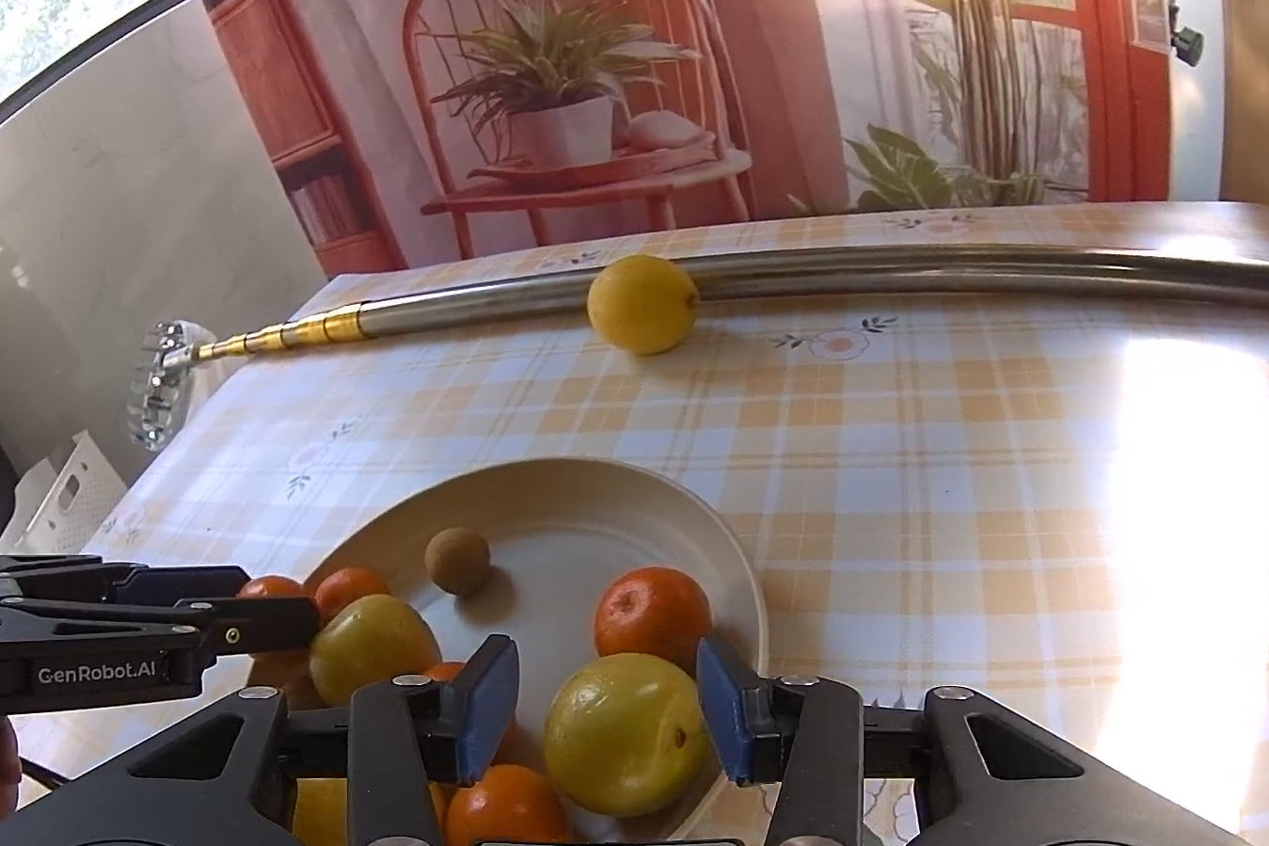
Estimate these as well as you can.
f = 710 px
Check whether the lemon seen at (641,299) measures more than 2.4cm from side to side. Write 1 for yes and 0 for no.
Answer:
1
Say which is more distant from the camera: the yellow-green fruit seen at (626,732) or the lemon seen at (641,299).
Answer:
lemon
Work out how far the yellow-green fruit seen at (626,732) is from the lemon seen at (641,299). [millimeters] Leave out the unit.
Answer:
244
